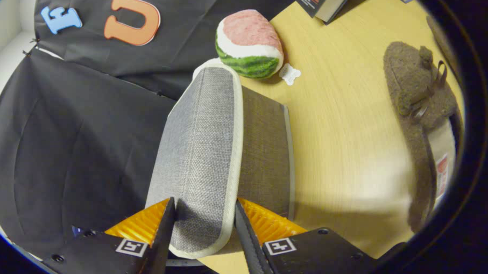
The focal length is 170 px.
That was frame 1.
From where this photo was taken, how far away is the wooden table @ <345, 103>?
23.2 cm.
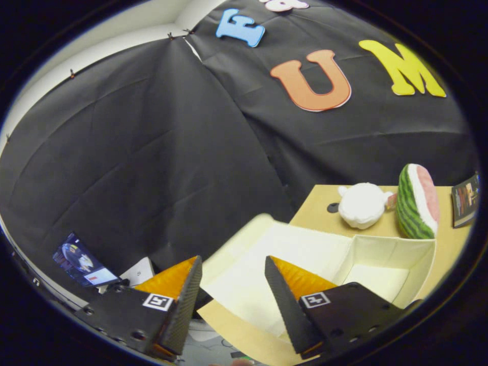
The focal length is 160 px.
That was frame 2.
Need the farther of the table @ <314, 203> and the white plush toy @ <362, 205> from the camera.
The table.
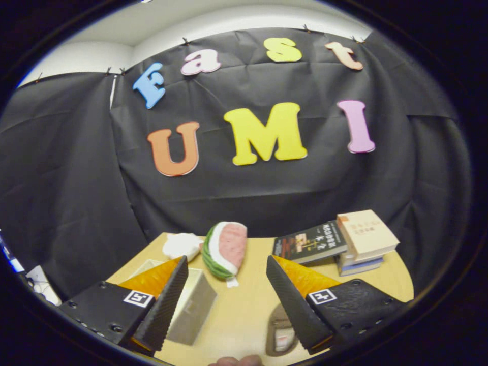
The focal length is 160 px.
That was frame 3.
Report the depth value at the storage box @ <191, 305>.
24.1 cm.
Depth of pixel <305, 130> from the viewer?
69.0 cm.
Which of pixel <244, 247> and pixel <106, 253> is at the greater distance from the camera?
Pixel <106, 253>.
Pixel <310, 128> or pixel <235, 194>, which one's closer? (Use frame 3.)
Pixel <310, 128>.
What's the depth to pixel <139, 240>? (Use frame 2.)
70.9 cm.
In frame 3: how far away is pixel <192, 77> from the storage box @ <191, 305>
111.9 cm.
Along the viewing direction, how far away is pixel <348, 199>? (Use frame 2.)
43.1 cm.
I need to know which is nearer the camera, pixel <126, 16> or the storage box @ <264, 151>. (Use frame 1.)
The storage box @ <264, 151>.
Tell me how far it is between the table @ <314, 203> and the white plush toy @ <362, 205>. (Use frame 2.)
29.8 cm.
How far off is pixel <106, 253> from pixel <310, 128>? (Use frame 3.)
147.4 cm.
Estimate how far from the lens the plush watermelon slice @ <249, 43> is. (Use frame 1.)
31.0 cm.
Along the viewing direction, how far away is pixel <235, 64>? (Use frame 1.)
35.6 cm.
